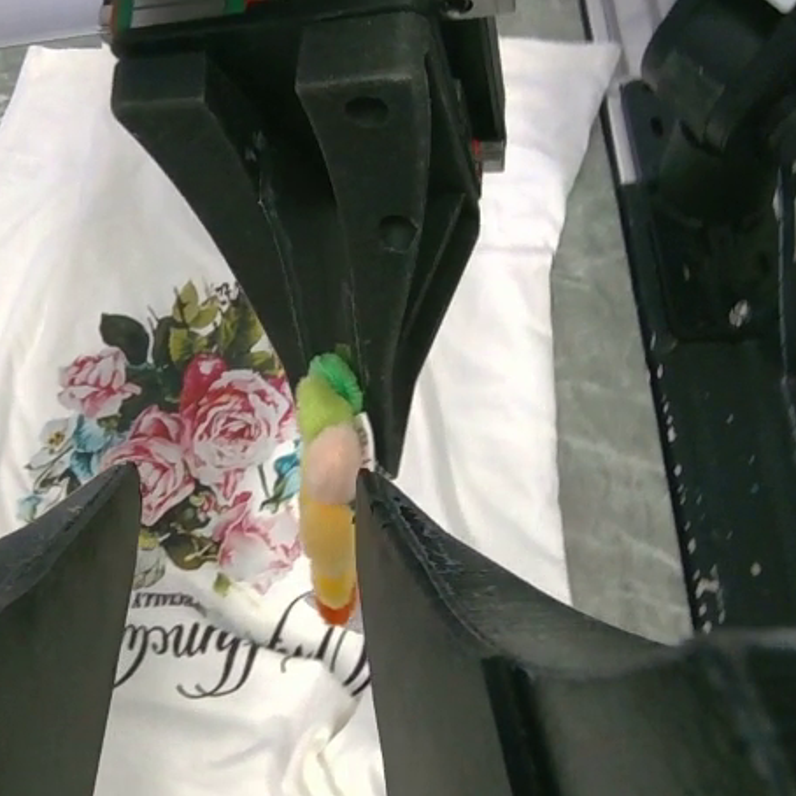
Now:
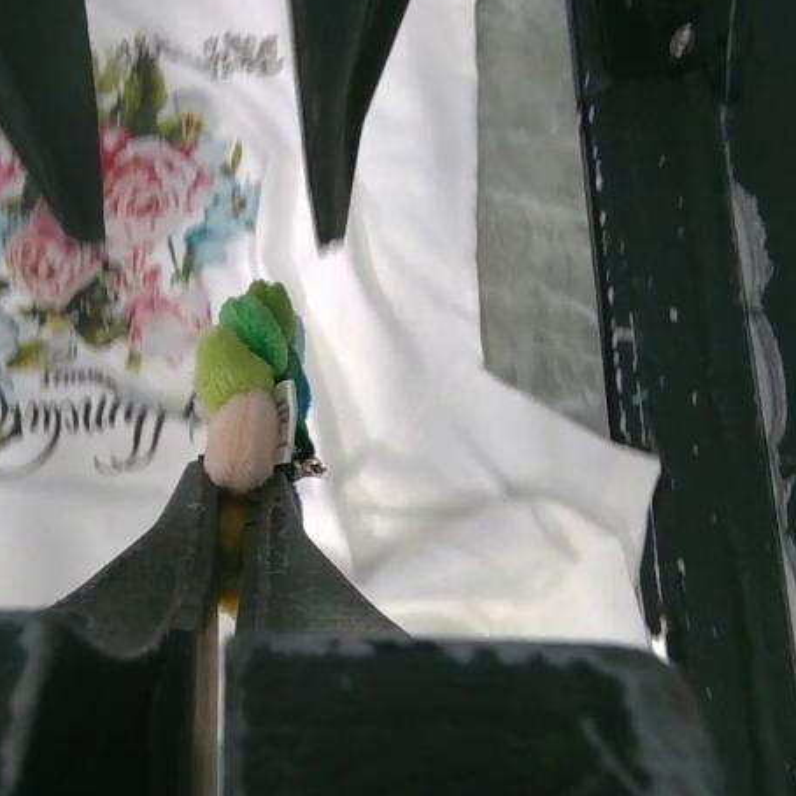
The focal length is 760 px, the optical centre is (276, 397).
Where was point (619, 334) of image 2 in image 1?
[703, 583]
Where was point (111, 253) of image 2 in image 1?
[203, 475]
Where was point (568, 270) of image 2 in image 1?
[648, 519]
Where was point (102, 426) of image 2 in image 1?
[191, 650]
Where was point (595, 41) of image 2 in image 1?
[658, 306]
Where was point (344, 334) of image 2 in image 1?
hidden
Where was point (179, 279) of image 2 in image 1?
[269, 505]
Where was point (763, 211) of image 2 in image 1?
out of view
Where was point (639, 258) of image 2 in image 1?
[716, 511]
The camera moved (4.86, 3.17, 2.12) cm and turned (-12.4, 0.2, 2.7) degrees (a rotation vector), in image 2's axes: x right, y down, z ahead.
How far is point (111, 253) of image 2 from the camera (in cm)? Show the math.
Same point in image 1: (203, 475)
Lens distortion: small
With the camera's turn undone = (203, 475) rotated by (12.4, -0.2, -2.7) degrees = (200, 313)
Shift in x = 200 - 111 = 89 px
Pixels from centre = 200 - 276 = -76 px
Depth = (focal length * move right - pixels from centre * move ahead) / shift = (760 * 4.86 - (-76) * 2.12) / 89 = (3693.6 - (-161.12)) / 89 = 3854.72 / 89 = 43.3 cm
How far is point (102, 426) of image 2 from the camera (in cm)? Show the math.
Same point in image 1: (191, 650)
Lens distortion: small
With the camera's turn undone = (191, 650) rotated by (12.4, -0.2, -2.7) degrees = (200, 481)
Shift in x = 200 - 102 = 98 px
Pixels from centre = 200 - 276 = -76 px
Depth = (focal length * move right - pixels from centre * move ahead) / shift = (760 * 4.86 - (-76) * 2.12) / 98 = (3693.6 - (-161.12)) / 98 = 3854.72 / 98 = 39.3 cm
